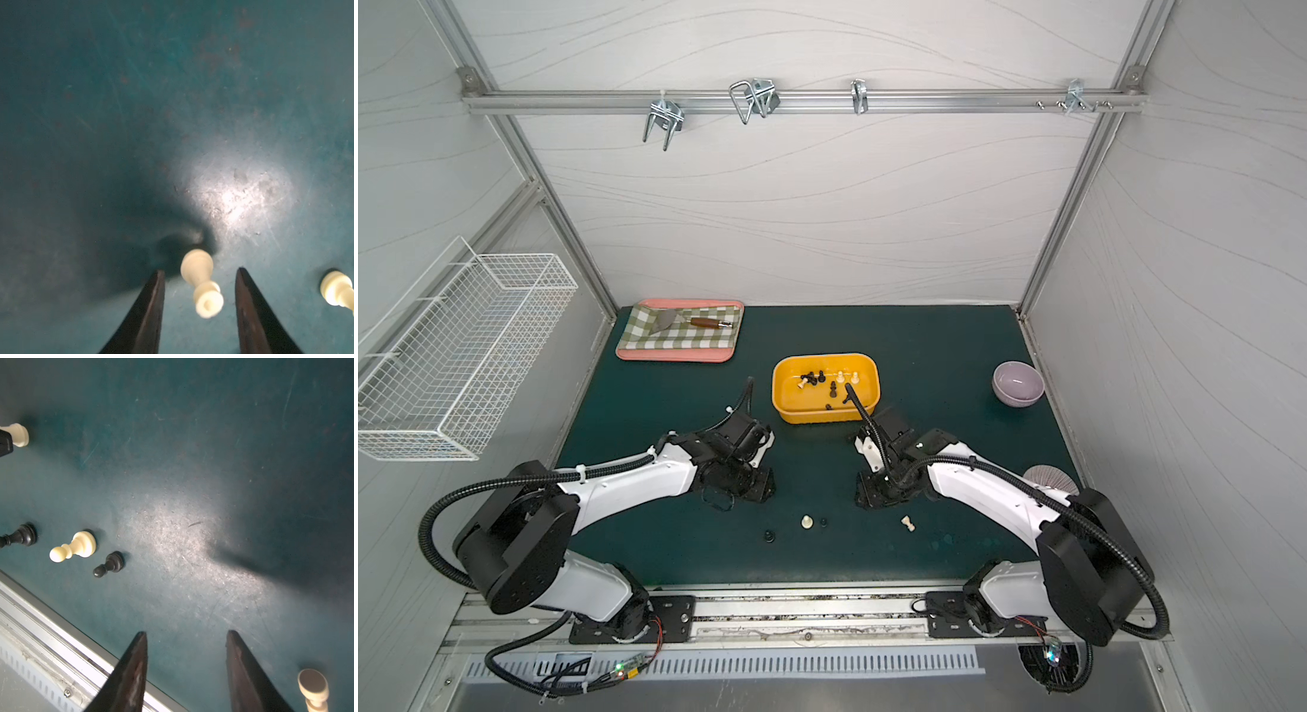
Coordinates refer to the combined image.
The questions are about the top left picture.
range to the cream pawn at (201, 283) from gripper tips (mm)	9
